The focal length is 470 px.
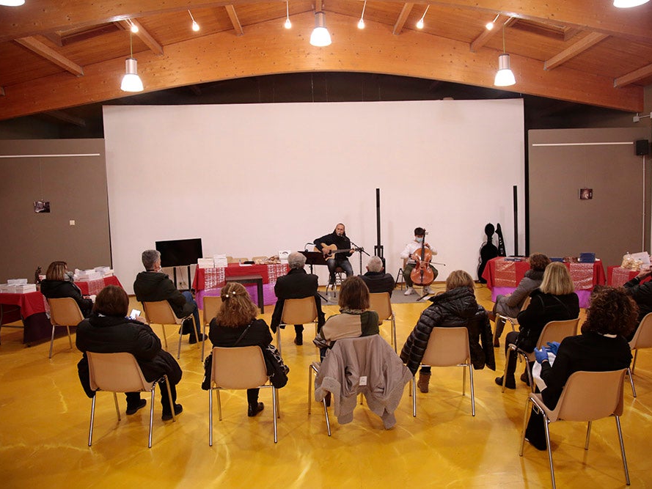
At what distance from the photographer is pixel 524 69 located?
806 centimetres

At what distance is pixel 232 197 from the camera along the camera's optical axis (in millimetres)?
8954

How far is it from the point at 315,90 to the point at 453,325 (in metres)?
7.31

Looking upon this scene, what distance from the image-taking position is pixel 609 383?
2465mm

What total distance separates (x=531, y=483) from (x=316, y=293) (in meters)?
2.65

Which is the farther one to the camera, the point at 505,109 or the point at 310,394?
the point at 505,109

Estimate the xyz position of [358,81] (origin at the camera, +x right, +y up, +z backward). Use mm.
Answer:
(672, 3379, -9608)

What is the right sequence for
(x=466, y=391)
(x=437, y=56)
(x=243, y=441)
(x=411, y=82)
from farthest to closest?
(x=411, y=82) → (x=437, y=56) → (x=466, y=391) → (x=243, y=441)

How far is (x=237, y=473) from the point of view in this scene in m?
2.81

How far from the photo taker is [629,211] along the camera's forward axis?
27.8 feet

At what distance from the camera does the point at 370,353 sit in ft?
10.0

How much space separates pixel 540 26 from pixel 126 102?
7.88 metres

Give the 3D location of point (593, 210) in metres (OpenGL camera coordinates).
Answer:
(5.01, 0.65, -8.56)

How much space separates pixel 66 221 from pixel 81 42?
3127 millimetres

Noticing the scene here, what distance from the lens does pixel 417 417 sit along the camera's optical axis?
3.45m

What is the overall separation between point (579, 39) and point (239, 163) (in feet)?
19.7

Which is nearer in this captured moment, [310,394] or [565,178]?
[310,394]

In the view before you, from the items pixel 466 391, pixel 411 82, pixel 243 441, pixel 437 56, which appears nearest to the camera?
pixel 243 441

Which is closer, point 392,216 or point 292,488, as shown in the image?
point 292,488

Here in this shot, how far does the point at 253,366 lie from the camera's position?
121 inches

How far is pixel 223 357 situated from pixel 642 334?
331cm

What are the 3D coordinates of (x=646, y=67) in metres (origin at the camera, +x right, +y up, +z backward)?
(5.17, 2.86, -7.34)

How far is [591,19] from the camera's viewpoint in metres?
5.34
